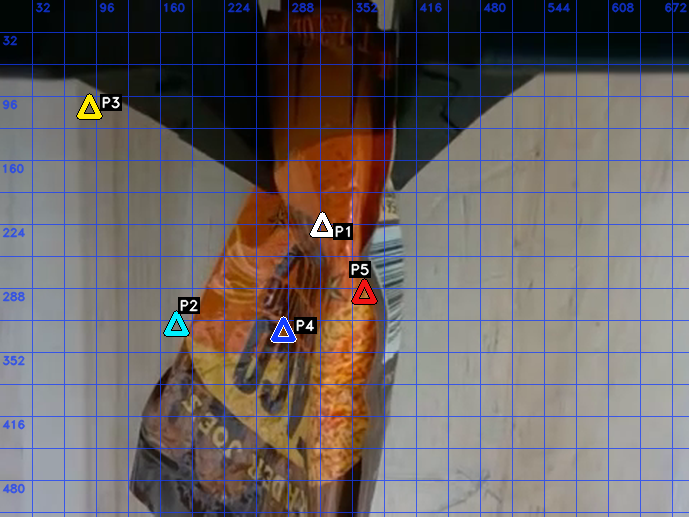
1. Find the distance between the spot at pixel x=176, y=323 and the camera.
12.8 centimeters.
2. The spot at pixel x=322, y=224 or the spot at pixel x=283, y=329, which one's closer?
The spot at pixel x=322, y=224.
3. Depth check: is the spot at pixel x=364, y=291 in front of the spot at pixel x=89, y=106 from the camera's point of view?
Yep.
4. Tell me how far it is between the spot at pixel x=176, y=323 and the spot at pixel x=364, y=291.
6.9 centimeters.
